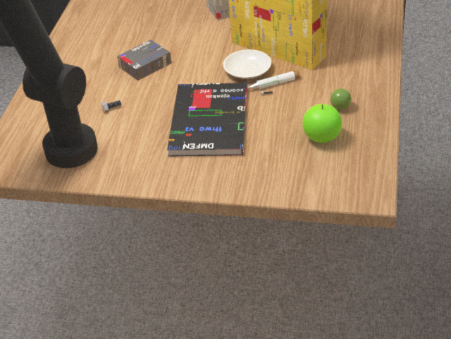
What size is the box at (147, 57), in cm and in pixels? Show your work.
Real span ≈ 9.5 cm
Endpoints: (123, 70), (165, 49)
Span in pixels = √((165 - 123)² + (70 - 49)²) = 47 px
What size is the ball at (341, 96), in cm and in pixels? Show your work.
Real span ≈ 3.8 cm
Endpoints: (341, 88), (341, 109)
Span in pixels = 109 - 88 = 21 px
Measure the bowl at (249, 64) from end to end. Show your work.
Real span ≈ 9.5 cm
Endpoints: (223, 64), (270, 64)
Span in pixels = 270 - 223 = 47 px
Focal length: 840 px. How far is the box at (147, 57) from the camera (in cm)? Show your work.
Depth = focal length · real span / span in pixels = 840 · 9.5 / 47 = 169.8 cm
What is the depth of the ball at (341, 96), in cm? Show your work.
Depth = focal length · real span / span in pixels = 840 · 3.8 / 21 = 152.0 cm
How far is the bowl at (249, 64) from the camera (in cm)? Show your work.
Depth = focal length · real span / span in pixels = 840 · 9.5 / 47 = 169.8 cm
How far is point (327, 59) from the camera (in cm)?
171.3
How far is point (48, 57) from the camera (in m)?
1.364
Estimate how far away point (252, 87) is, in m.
1.643
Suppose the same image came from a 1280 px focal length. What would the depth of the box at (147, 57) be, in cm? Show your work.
Depth = focal length · real span / span in pixels = 1280 · 9.5 / 47 = 258.7 cm
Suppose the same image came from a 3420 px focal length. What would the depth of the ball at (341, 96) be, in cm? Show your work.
Depth = focal length · real span / span in pixels = 3420 · 3.8 / 21 = 618.9 cm
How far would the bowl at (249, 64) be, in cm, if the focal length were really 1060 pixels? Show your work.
Depth = focal length · real span / span in pixels = 1060 · 9.5 / 47 = 214.3 cm
